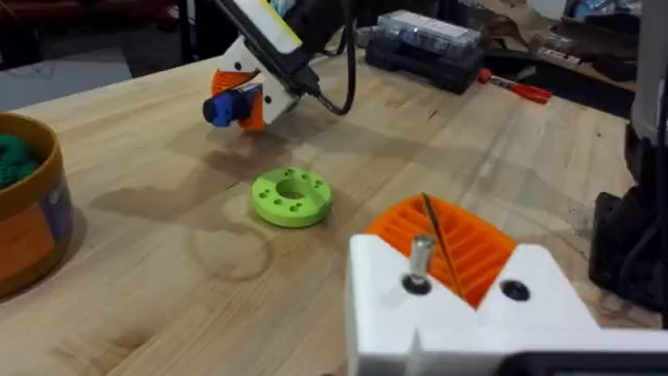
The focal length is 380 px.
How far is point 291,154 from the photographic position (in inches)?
20.45

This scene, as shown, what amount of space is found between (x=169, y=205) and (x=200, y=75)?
35.7 cm

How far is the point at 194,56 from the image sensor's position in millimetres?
2306

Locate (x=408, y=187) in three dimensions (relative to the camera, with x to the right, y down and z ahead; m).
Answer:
(0.101, -0.006, 0.497)

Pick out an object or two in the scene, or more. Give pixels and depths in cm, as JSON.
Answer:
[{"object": "bucket", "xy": [26, 204], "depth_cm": 26.8}]

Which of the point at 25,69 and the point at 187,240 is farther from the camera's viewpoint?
the point at 25,69

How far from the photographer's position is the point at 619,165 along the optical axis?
2.090 ft

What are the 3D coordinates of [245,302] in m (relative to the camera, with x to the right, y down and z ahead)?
(-0.073, 0.095, 0.325)

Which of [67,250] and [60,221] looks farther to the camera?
[67,250]

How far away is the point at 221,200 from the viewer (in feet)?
1.39

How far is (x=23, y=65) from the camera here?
4.064 ft

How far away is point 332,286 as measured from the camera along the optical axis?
352 mm

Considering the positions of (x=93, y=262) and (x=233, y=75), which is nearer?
(x=93, y=262)

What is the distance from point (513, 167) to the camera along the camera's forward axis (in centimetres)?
58.1

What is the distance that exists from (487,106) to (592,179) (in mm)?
248

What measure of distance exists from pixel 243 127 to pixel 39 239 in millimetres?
291

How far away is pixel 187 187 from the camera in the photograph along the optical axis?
432 millimetres

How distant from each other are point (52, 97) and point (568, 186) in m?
1.27
